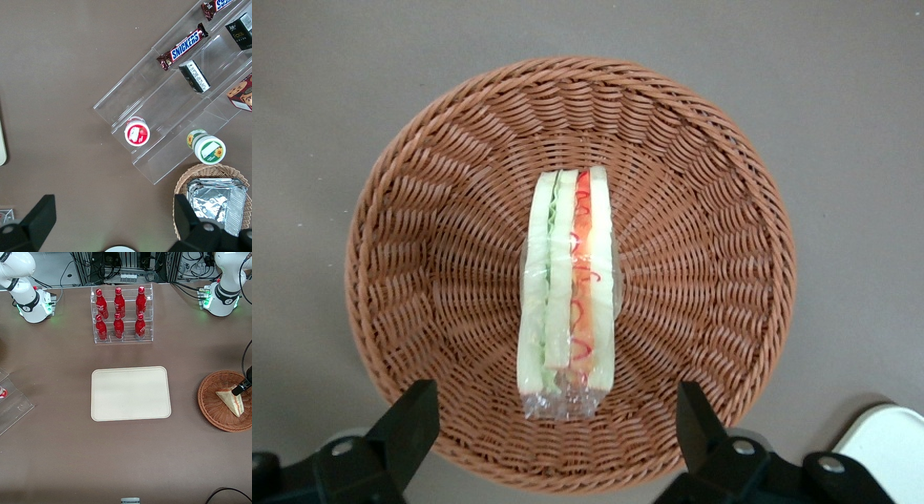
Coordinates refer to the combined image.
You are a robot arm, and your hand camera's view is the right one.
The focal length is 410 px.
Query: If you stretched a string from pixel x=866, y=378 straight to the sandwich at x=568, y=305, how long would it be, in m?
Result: 0.29
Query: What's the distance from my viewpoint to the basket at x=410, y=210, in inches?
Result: 11
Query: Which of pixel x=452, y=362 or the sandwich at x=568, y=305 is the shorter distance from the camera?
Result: sandwich at x=568, y=305
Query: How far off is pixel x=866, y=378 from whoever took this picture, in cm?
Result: 34
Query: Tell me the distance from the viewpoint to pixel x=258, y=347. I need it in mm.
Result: 317
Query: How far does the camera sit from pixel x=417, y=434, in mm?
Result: 131
